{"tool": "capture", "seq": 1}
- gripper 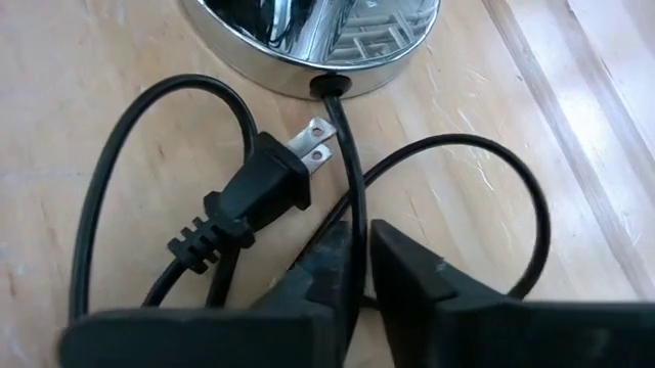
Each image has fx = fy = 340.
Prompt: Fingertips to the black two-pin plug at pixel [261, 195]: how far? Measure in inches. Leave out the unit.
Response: 1.6

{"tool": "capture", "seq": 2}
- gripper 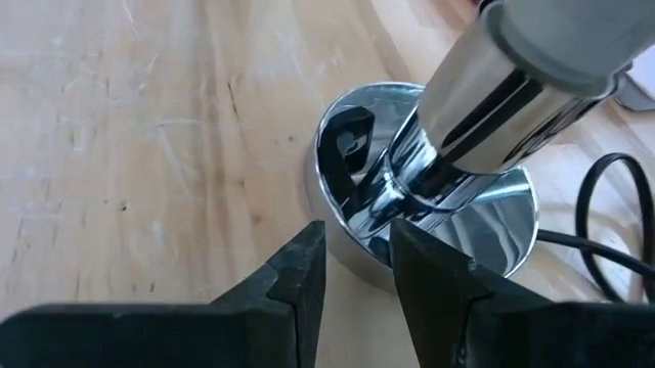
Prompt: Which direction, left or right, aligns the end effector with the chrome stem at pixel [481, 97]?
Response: right

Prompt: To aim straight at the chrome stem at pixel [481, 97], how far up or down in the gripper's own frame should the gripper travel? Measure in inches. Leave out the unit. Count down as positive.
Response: -1.9

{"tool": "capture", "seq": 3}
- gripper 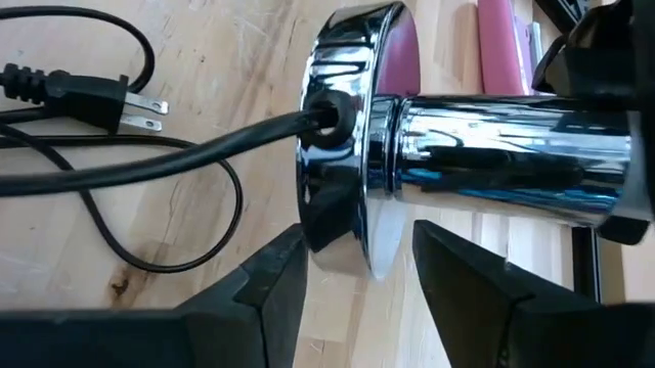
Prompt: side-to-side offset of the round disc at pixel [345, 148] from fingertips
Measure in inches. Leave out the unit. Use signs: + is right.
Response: -0.2

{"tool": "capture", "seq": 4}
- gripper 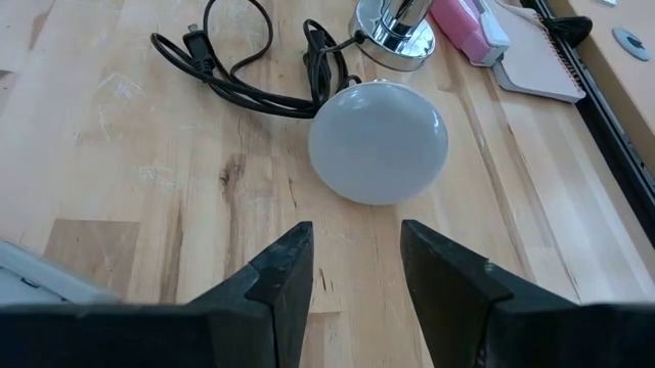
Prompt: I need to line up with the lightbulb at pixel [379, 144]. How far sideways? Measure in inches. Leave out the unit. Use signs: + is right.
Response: 1.0

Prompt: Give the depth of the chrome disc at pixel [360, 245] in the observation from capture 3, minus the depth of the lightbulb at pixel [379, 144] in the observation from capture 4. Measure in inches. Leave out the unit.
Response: -5.2

